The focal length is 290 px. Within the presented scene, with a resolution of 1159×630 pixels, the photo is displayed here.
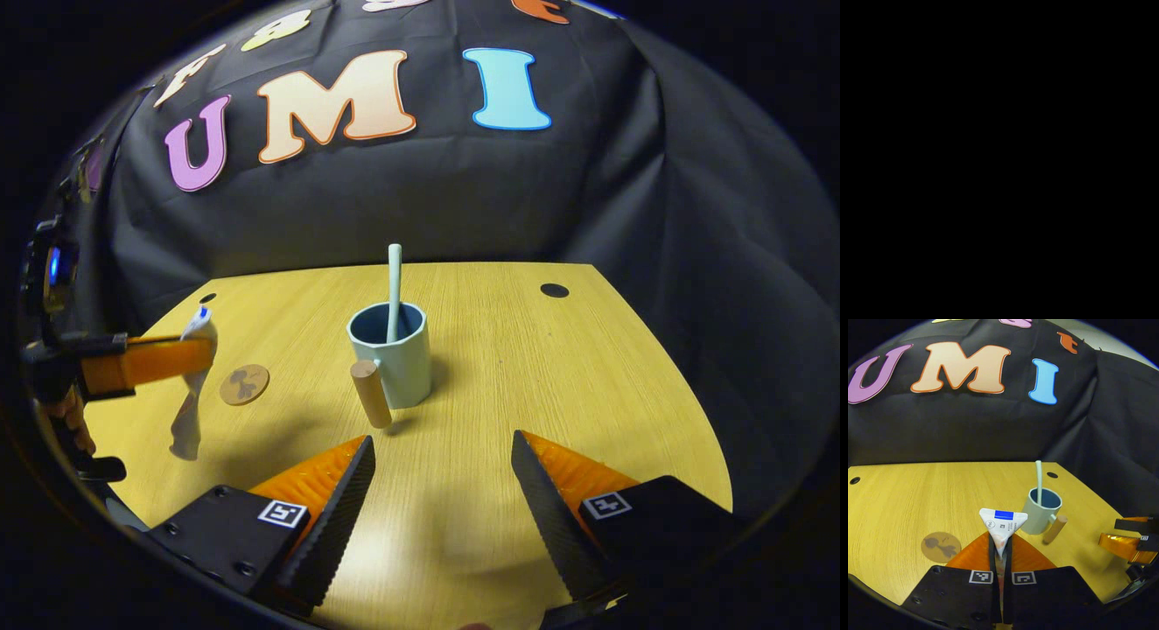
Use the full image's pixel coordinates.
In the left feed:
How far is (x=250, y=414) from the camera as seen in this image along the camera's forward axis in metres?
0.277

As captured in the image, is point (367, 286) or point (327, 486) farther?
point (367, 286)

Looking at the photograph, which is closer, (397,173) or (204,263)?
(397,173)

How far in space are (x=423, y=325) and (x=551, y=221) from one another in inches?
19.13

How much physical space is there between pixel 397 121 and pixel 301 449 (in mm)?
624

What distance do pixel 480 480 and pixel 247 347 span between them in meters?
0.408

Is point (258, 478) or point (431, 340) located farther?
point (431, 340)

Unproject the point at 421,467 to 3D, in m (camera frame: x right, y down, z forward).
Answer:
(0.000, 0.152, 0.215)

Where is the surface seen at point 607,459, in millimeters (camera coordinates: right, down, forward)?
(172, 152, 184)

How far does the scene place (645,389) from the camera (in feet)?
0.802

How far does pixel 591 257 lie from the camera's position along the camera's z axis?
592 millimetres

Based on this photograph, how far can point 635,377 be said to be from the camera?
0.865 feet

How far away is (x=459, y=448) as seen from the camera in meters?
0.228

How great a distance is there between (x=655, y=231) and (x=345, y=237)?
0.789 metres

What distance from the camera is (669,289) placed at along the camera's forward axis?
538 millimetres

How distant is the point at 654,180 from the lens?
0.428 metres

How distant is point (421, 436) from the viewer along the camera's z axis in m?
0.246
